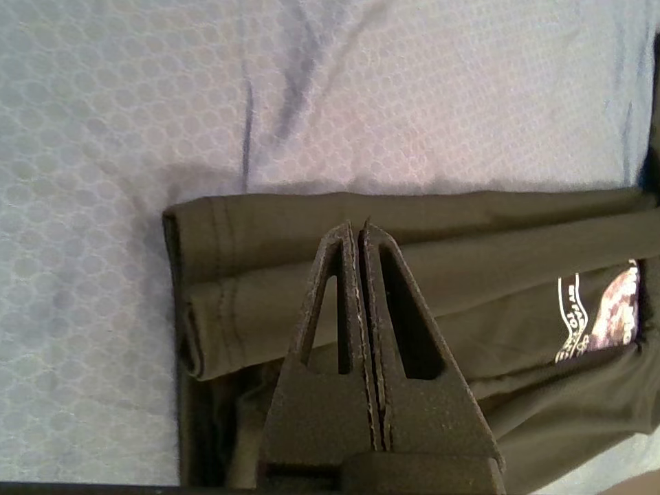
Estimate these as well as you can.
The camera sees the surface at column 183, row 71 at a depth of 17.9 centimeters.
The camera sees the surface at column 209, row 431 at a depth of 18.9 centimeters.
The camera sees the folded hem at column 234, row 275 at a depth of 18.7 centimeters.
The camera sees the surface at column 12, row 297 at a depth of 14.8 centimeters.
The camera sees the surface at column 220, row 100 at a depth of 18.8 centimeters.
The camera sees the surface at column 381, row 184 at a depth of 24.2 centimeters.
